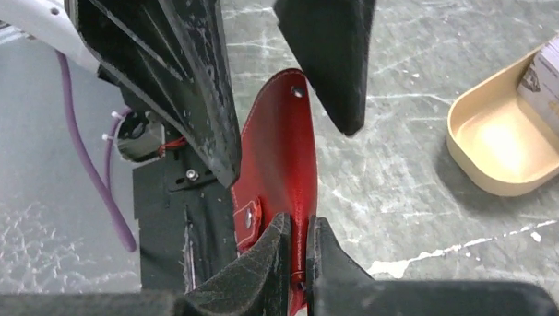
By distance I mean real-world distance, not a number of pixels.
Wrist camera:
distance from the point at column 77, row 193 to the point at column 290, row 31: 41 cm
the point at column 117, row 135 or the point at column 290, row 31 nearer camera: the point at column 290, row 31
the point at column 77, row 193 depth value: 51 cm
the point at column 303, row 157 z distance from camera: 15 cm
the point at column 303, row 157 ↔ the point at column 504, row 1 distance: 42 cm
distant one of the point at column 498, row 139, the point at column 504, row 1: the point at column 504, row 1
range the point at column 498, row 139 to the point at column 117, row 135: 44 cm
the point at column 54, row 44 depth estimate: 37 cm
